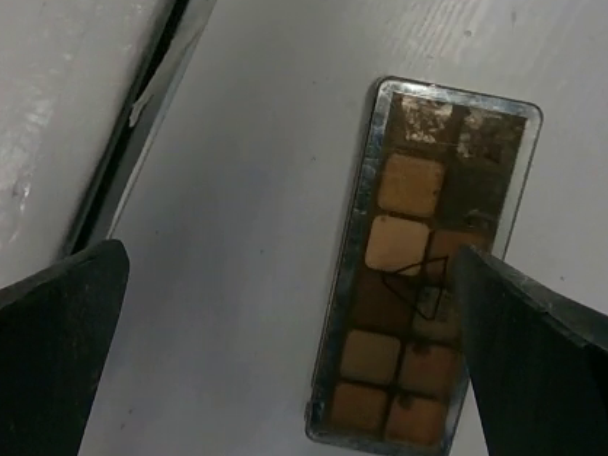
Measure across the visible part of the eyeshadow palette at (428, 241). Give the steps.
Real span ≈ 13.1 cm
Edges: (382, 453), (461, 92)
Span in the image = √((461 - 382)² + (453 - 92)²) = 370 px
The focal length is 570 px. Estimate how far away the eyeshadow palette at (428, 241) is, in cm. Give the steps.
Distance = focal length × real span / span in the image = 570 × 13.1 / 370 = 20.2 cm
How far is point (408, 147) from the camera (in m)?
0.184
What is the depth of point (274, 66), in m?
0.186
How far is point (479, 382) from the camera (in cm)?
12.6
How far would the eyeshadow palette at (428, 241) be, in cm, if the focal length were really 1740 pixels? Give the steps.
Distance = focal length × real span / span in the image = 1740 × 13.1 / 370 = 61.6 cm
